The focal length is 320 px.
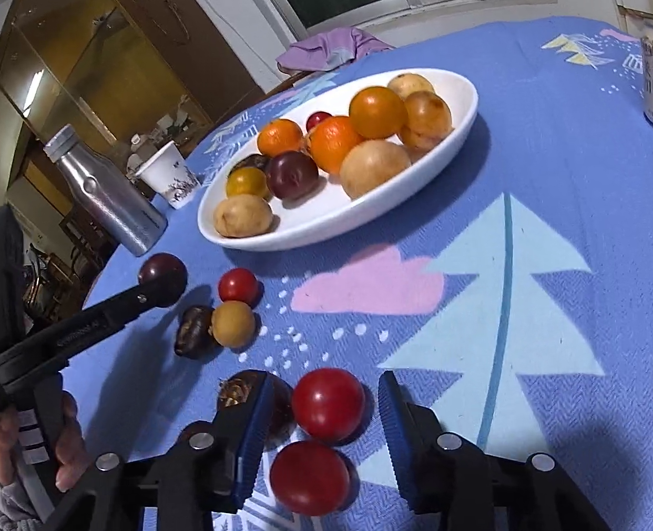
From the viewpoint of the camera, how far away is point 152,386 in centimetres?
21.0

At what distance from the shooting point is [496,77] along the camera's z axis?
0.880 ft

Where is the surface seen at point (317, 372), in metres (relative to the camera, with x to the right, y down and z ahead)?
(-0.004, 0.043, 0.125)

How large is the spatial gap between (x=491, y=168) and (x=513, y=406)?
5.93 inches

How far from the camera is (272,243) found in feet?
0.59

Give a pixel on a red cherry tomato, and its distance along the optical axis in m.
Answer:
(329,412), 0.112 m

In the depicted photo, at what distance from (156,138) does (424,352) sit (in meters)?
1.83

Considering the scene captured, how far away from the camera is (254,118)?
546 millimetres

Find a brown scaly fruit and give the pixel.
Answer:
(241, 392)

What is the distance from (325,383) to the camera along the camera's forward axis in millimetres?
118

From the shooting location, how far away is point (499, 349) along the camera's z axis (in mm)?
118

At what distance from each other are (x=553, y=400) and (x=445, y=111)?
0.18 m

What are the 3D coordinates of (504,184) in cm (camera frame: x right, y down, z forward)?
(10.8, -5.2, 17.3)

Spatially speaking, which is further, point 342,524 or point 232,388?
point 232,388

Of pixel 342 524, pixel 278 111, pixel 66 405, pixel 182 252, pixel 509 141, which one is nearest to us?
pixel 342 524

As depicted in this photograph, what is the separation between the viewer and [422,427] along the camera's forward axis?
0.257 ft

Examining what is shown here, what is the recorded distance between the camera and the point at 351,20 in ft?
3.73

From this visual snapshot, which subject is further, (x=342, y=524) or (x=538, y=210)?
(x=538, y=210)

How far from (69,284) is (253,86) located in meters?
2.97
